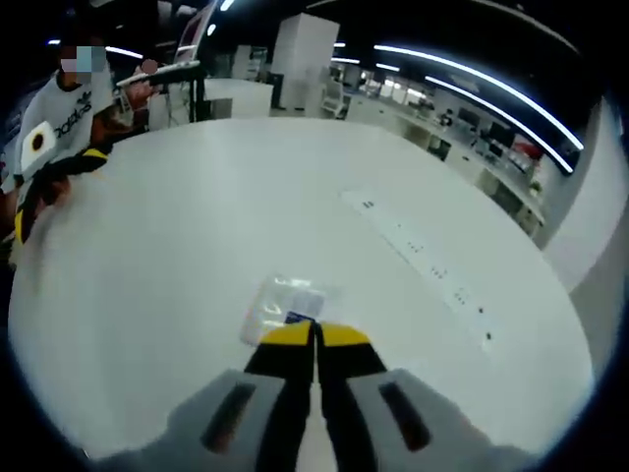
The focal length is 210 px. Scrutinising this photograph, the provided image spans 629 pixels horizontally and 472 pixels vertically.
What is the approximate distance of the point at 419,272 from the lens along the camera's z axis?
0.199 m

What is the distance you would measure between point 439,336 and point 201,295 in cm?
20.5

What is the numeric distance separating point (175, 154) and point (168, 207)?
171 millimetres

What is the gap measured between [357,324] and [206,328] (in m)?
0.112

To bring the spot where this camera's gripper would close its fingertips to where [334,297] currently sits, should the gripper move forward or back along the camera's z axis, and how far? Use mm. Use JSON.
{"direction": "forward", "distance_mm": 33}

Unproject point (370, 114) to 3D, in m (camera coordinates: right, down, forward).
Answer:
(0.725, -1.524, 2.273)

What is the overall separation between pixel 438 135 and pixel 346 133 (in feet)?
6.600

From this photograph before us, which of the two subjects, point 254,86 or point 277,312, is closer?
point 277,312

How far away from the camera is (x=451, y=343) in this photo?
5.47 inches

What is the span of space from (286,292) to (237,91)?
77.88 inches

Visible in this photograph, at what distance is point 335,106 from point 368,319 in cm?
331.7

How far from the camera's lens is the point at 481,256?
0.250 metres

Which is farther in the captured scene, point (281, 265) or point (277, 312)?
point (281, 265)

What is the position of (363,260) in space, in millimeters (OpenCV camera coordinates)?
(49, 27, 198)

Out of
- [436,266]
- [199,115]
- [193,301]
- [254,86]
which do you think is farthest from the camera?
[254,86]

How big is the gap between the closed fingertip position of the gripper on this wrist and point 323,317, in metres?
0.021

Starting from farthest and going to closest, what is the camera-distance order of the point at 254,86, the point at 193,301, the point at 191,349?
the point at 254,86, the point at 193,301, the point at 191,349

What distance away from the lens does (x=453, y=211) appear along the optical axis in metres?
0.334

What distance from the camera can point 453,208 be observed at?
1.136 ft

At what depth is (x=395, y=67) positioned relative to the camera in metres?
3.343

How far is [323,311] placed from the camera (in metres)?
0.151

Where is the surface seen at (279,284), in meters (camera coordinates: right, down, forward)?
(-0.027, 0.041, 0.161)

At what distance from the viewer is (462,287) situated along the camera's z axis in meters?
0.193

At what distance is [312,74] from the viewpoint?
3.399 meters

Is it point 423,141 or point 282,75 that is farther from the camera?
point 282,75

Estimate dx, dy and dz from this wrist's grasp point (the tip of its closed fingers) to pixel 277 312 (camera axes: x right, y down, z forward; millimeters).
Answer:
(-38, 3, 15)

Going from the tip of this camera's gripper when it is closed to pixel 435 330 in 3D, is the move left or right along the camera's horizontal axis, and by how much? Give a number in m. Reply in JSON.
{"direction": "right", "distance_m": 0.100}
